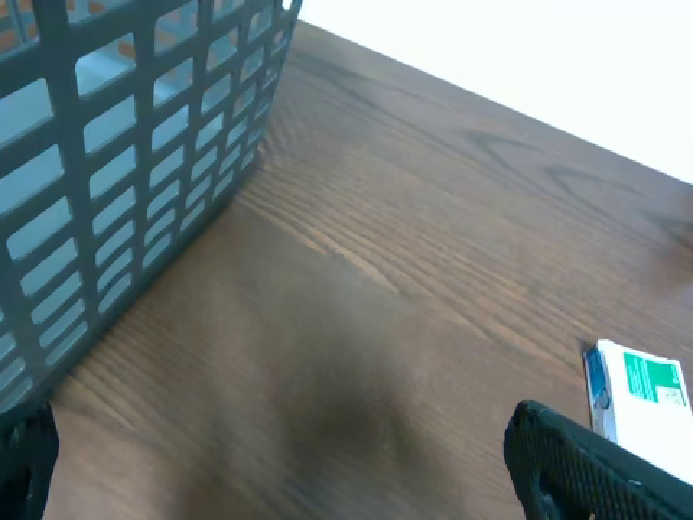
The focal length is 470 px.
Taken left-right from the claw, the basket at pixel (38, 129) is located 0.067m to the left.
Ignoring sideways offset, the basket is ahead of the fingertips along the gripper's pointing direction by 0.064m.
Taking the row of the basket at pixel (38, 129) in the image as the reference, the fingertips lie below it.
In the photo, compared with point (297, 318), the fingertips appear lower.
